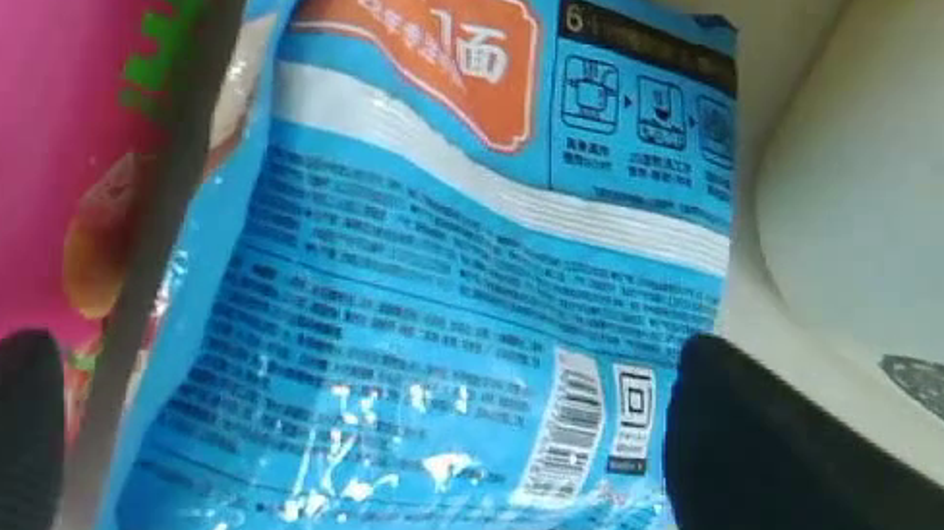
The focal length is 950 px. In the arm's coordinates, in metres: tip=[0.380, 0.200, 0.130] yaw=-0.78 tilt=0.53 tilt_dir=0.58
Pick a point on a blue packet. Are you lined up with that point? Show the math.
Blue packet: at (451, 252)
Spot straight below the gripper: (349, 372)
Gap right in the image ≈ 0.019 m
Gap up in the image ≈ 0.020 m
Image right, in the arm's axes = (cos(yaw), sin(yaw)) = (cos(-0.78), sin(-0.78)) = (0.711, -0.703)
Image up, in the arm's axes = (-sin(yaw), cos(yaw)) = (0.703, 0.711)
Move = gap right * image right + gap up * image up = 0.019 * (0.711, -0.703) + 0.020 * (0.703, 0.711) = (0.028, 0.001) m
Goal = tip + move = (0.380, 0.200) + (0.028, 0.001) = (0.408, 0.201) m
Distance to move = sqrt(0.028^2 + 0.001^2) = 0.028 m
Lined up (within 0.02 m)? 0.028 >= 0.02, so no
